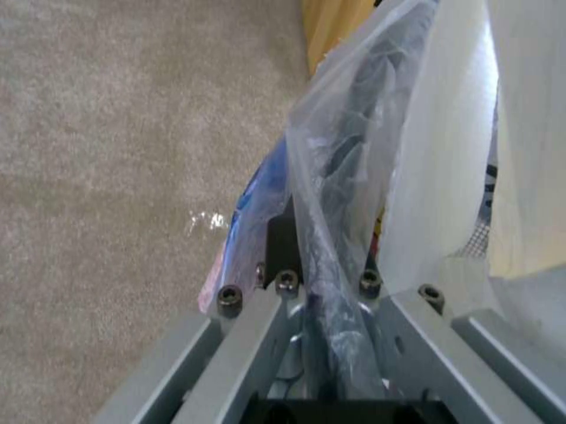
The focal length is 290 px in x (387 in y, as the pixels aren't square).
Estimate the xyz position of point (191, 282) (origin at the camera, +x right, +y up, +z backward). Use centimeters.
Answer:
(-14.9, -8.7, -46.9)

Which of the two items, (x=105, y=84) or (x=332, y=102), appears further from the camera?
(x=105, y=84)

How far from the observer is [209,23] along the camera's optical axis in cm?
72.0

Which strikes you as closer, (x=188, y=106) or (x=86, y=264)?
(x=86, y=264)

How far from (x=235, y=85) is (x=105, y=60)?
26.5 cm

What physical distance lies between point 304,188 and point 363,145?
39 mm

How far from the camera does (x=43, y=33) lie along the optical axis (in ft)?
1.798

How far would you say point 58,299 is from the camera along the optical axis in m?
0.399

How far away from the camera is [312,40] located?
2.580 feet

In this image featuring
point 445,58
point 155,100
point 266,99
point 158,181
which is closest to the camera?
point 445,58

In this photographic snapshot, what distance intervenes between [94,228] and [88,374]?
164 mm

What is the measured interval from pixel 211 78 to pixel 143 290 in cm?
38.8

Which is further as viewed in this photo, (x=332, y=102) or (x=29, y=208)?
(x=29, y=208)

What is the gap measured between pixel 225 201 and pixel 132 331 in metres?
0.225

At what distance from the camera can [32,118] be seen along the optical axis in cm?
48.0

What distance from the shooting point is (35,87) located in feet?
1.644

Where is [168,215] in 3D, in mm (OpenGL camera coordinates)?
(-199, -4, -499)

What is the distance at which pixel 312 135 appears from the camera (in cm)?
13.9

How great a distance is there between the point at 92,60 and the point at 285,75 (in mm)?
426

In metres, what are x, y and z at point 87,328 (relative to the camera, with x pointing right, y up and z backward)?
(-0.273, -0.122, -0.398)

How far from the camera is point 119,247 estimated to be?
17.81 inches

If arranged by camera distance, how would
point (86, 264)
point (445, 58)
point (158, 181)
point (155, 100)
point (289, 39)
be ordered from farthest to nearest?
point (289, 39), point (155, 100), point (158, 181), point (86, 264), point (445, 58)

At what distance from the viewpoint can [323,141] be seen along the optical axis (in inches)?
5.48
